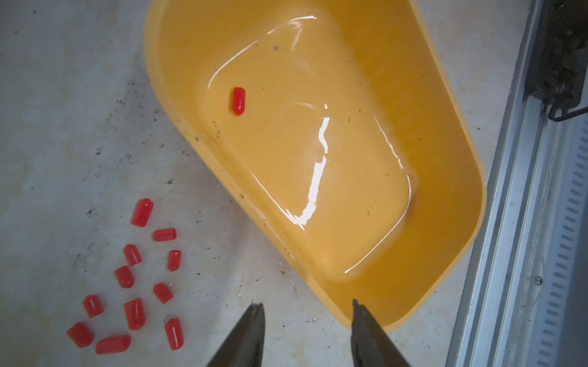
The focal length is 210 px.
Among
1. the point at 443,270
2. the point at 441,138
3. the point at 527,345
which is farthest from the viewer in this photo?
the point at 527,345

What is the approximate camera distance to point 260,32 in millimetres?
197

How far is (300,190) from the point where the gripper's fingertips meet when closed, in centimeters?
12.1

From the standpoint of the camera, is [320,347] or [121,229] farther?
[320,347]

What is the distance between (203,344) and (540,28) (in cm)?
52.3

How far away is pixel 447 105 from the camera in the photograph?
0.164 metres

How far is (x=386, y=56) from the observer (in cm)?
18.6

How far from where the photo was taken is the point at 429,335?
0.226 meters

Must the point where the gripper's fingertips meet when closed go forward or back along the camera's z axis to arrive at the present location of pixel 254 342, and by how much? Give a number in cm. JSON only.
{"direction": "back", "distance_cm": 1.9}

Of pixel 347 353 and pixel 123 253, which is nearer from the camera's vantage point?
pixel 123 253

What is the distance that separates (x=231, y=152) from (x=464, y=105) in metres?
0.272

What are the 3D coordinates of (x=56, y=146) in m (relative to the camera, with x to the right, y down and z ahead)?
(-0.214, -0.039, 0.180)

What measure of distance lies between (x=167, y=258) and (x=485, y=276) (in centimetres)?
34.1

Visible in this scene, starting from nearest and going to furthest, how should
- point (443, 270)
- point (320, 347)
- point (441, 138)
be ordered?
point (443, 270), point (441, 138), point (320, 347)

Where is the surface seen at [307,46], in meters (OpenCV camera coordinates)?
(0.007, -0.138, 0.206)

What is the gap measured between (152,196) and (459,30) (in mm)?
383

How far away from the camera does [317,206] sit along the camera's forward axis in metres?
0.207

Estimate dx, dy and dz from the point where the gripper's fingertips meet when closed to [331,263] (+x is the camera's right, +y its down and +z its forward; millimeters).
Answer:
(31, 16, 113)

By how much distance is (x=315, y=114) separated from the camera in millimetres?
208

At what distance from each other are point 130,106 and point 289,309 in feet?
0.772

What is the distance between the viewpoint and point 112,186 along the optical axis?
0.185m

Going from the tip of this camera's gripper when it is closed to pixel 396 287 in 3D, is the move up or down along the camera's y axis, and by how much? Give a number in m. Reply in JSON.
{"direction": "down", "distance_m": 0.025}

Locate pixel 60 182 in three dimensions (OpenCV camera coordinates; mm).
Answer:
(-210, -9, 179)

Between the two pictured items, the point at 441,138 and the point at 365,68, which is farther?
the point at 365,68

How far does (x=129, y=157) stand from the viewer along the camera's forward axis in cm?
18.8

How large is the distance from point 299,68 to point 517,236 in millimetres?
310

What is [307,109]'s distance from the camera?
0.207 m
